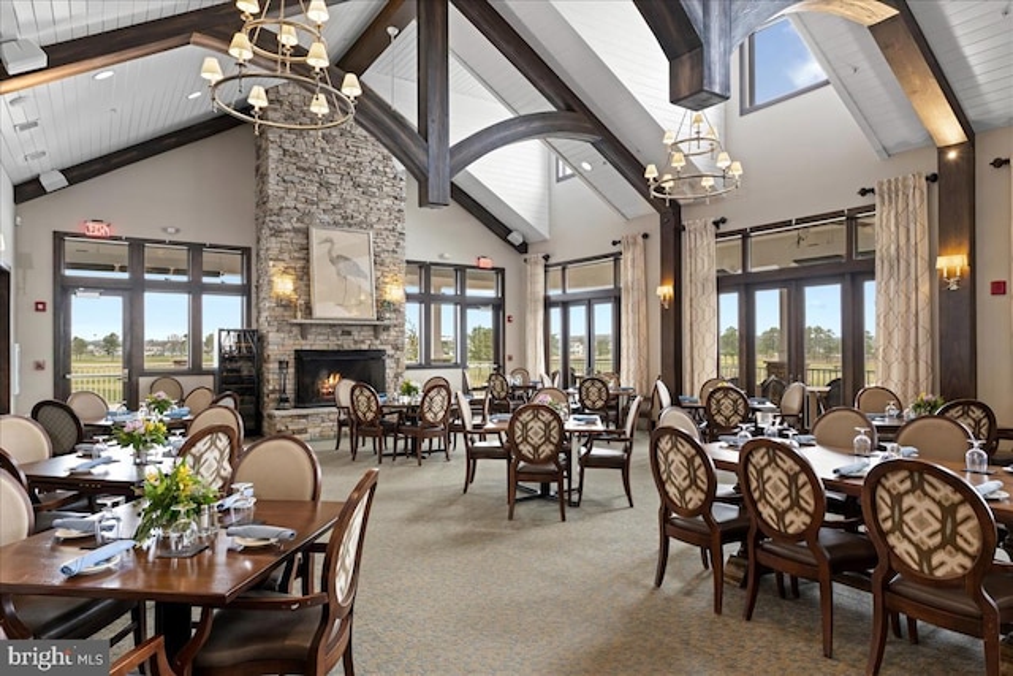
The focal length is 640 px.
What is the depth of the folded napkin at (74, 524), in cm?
254.1
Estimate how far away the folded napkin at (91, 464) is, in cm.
405.3
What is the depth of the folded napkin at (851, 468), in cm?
345.9
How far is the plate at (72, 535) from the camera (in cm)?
249.0
